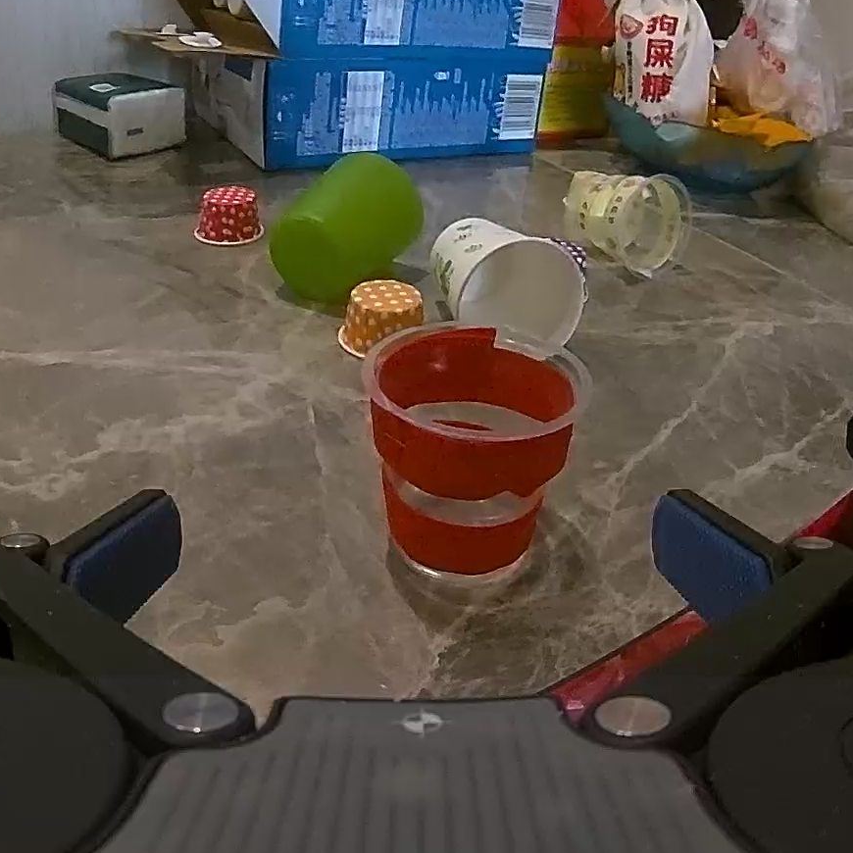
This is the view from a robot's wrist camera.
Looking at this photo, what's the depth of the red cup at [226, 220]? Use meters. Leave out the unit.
0.494
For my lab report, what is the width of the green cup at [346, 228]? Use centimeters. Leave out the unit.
6.9
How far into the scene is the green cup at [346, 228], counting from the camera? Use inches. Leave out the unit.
16.4
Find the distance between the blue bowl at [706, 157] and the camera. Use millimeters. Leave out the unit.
678
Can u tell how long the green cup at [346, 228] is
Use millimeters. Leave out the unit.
102
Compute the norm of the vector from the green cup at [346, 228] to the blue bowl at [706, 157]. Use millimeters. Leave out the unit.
437
